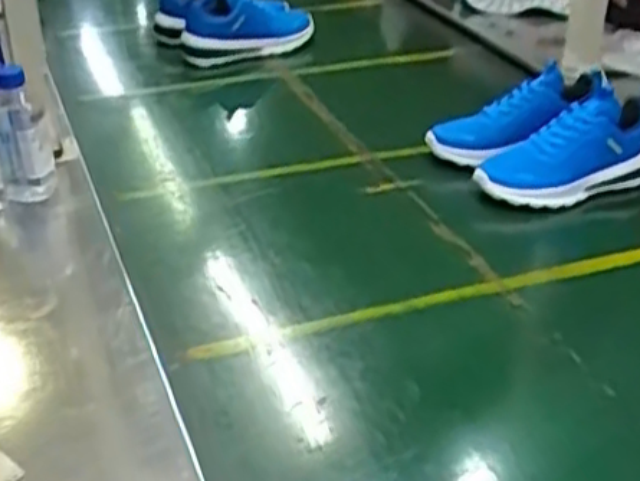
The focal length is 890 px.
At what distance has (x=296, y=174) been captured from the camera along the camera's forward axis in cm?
116.7

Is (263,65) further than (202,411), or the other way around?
(263,65)

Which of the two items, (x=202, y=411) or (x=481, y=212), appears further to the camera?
(x=481, y=212)

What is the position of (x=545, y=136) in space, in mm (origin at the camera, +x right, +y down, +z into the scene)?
(282, -130, 1108)

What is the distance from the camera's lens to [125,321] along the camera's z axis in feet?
2.828

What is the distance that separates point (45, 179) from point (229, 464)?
459 millimetres

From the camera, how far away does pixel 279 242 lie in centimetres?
101.7

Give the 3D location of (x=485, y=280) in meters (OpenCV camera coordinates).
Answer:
(0.178, 0.042, 0.955)

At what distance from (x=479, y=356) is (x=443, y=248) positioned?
0.566 feet

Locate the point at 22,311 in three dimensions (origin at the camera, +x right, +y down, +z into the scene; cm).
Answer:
(-29.1, 7.0, 87.6)

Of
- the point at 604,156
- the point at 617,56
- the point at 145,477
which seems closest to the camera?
the point at 145,477

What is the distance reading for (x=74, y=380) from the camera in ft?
2.665

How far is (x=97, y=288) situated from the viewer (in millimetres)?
921

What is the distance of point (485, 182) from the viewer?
1.095 m

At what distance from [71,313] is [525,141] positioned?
1.911 feet

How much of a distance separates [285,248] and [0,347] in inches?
12.64

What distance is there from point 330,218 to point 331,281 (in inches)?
5.12

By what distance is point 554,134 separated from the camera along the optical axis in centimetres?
110.3

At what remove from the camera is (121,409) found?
77.2cm

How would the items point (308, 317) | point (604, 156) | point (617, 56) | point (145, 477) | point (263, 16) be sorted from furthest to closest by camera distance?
1. point (263, 16)
2. point (617, 56)
3. point (604, 156)
4. point (308, 317)
5. point (145, 477)

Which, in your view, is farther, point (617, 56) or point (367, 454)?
point (617, 56)

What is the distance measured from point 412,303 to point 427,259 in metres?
0.071

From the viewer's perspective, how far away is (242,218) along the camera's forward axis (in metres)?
1.061
